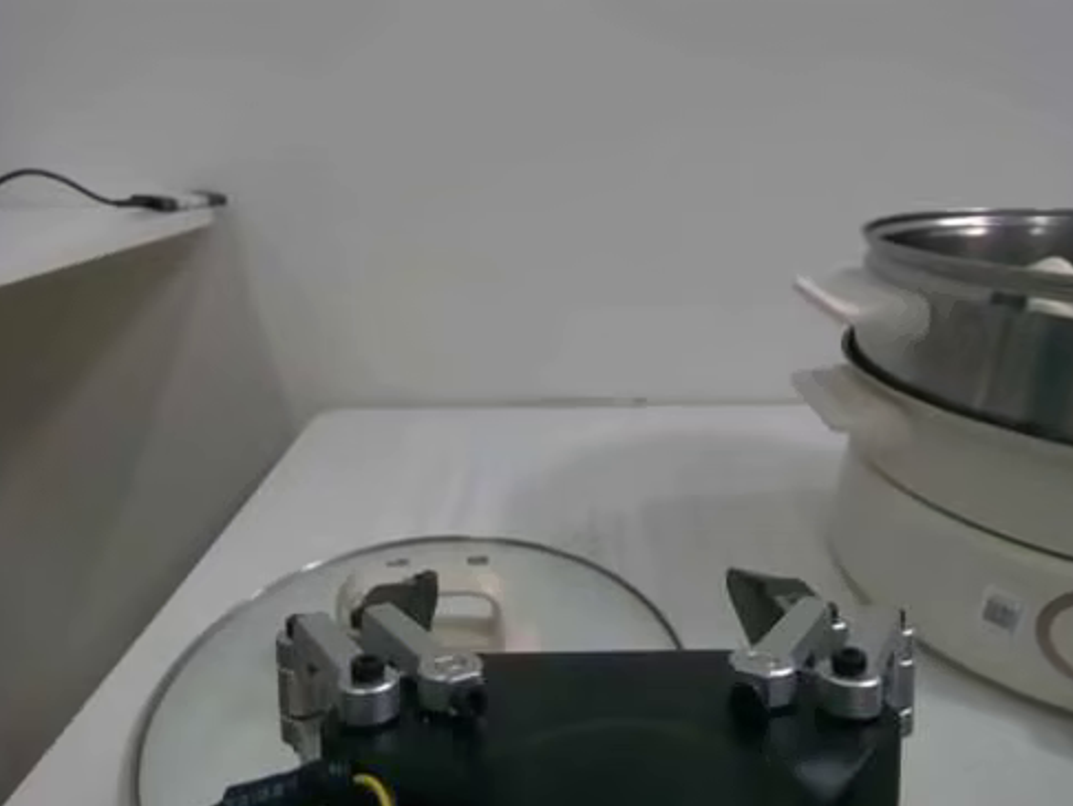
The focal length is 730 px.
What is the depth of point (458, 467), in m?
0.64
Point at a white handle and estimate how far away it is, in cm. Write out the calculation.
Position in the image: (846, 403)
Opposite edges: (834, 429), (869, 385)
Apparent size = √((869 − 834)² + (429 − 385)²) = 56 px
True size ≈ 3.2 cm
Distance = focal length × true size / apparent size = 730 × 3.2 / 56 = 41.7 cm
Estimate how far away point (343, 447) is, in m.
0.68
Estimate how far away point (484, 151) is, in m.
0.68
